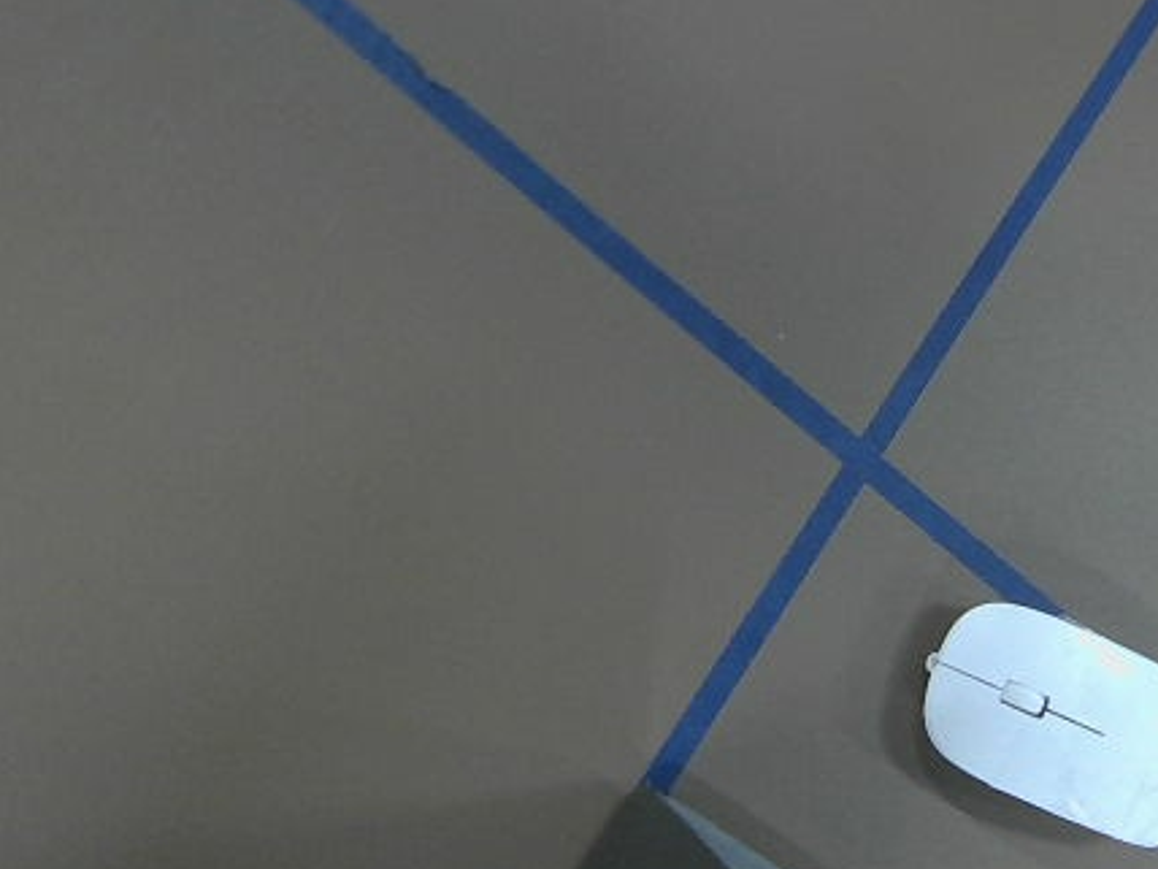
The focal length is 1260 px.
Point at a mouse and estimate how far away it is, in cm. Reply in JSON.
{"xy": [1064, 721], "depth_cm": 40.2}
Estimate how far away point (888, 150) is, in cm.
41.9
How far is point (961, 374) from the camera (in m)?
0.424
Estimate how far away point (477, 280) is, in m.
0.365
